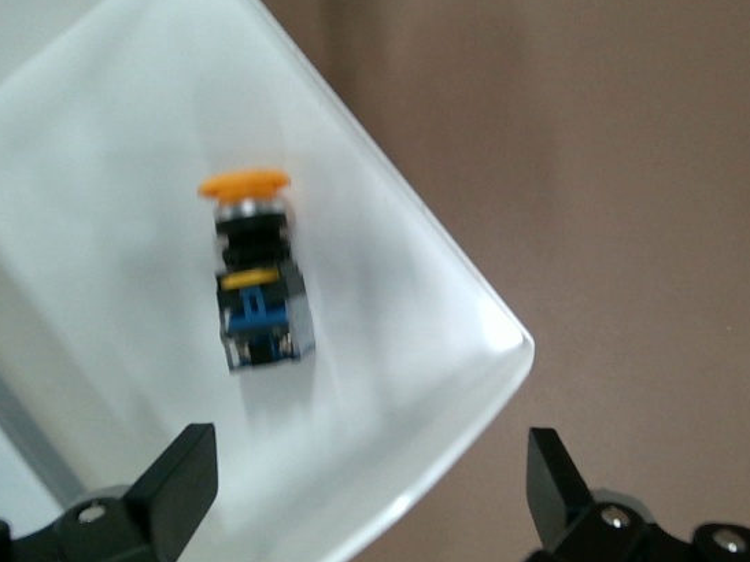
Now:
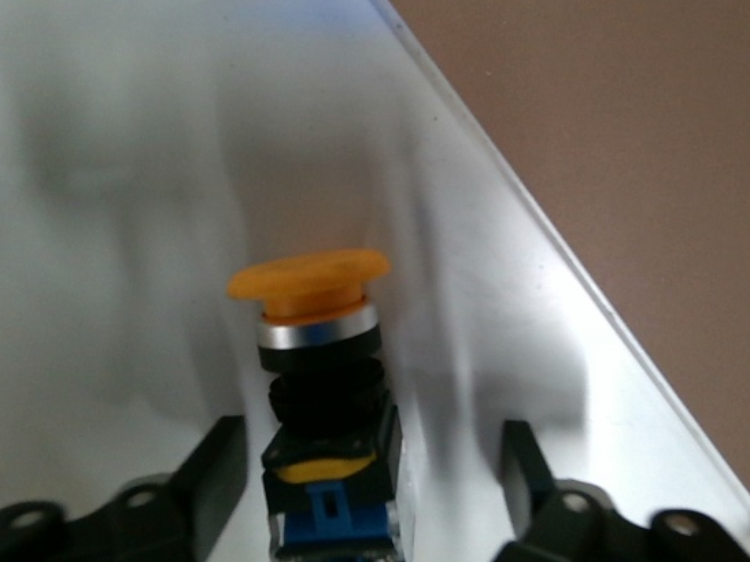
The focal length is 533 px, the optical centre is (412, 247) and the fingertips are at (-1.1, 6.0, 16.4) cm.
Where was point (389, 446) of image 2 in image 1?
[289, 275]
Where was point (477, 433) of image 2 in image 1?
[353, 299]
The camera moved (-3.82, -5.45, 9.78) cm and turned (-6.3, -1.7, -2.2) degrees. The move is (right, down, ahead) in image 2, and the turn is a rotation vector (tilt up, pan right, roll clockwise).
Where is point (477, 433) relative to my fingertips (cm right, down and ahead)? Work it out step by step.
Same point in image 1: (353, 299)
Lens distortion: small
Without the rotation = (353, 299) rotated by (6.3, 1.7, 2.2) degrees = (368, 238)
Disparity in y = 238 − 433 = -195 px
Pixels from centre = 238 − 247 = -9 px
Depth = (focal length × move down − pixels from centre × move ahead) / disparity = (533 × (-5.45) − (-9) × 9.78) / (-195) = (-2904.85 − (-88.02)) / (-195) = -2816.83 / (-195) = 14.4 cm
Right of the camera = (x − centre x) × depth / focal length = (477 − 412) × 14.4 / 533 = 1.8 cm
Down from the camera = (y − centre y) × depth / focal length = (433 − 247) × 14.4 / 533 = 5.0 cm
Offset = (right, down, depth) − fingertips = (1.8, 5.0, 14.4) − (-1.1, 6.0, 16.4) = (2.9, -1.0, -2.0) cm
Would closing now pinch that exact spot? maybe
